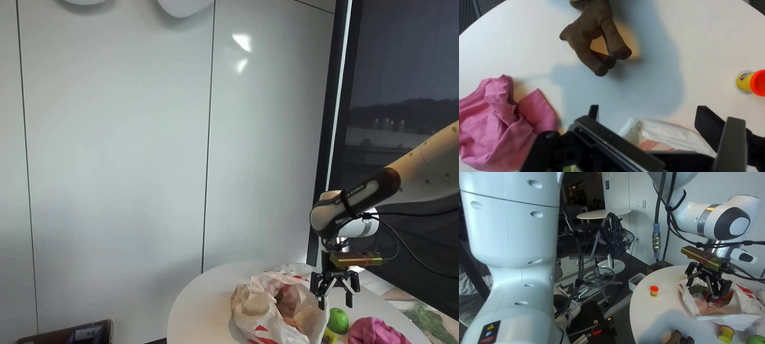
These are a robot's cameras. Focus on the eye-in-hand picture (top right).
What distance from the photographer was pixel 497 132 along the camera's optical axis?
339 millimetres

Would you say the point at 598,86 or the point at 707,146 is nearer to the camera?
the point at 707,146

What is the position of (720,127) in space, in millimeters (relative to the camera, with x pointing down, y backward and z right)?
(29, -126, 76)

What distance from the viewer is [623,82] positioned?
1.263 feet

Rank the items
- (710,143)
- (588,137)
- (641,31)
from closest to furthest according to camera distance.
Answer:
1. (588,137)
2. (710,143)
3. (641,31)

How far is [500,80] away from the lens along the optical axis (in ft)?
1.17

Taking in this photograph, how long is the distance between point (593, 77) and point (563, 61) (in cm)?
7.1

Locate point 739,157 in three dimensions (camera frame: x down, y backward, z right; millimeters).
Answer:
(32, -81, 58)

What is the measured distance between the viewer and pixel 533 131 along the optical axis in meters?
0.38

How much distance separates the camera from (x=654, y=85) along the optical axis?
1.262 ft

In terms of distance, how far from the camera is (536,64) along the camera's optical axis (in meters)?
0.38

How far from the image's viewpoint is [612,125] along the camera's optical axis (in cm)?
39.1

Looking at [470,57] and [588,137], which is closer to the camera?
[588,137]

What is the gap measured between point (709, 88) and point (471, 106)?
491mm

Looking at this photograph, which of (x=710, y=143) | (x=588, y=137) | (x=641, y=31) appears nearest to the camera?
(x=588, y=137)

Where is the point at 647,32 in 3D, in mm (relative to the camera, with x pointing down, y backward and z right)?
(-112, -377, 75)

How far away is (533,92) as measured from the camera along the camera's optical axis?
0.38m

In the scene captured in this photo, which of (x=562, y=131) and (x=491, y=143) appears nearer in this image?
(x=491, y=143)

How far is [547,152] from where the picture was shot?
8.7 centimetres

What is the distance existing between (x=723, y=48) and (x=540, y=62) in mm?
387

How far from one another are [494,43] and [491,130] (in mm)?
177

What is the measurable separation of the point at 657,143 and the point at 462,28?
50.47 inches

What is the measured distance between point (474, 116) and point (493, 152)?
0.10 m
